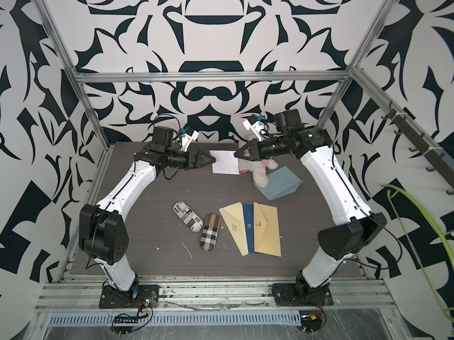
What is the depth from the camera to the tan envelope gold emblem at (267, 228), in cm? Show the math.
Opposite edges: (267, 205), (267, 252)
Real size ≈ 20.6 cm
Size in pixels = 252 − 205 = 47 px
Focal length ≈ 220 px
Depth = focal length × real size / size in pixels = 220 × 20.6 / 47 = 96.4 cm
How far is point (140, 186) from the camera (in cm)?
55.3
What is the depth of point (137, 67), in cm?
92.3
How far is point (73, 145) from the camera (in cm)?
96.1
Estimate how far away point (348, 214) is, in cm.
45.1
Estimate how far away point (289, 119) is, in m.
0.584
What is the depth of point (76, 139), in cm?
99.0
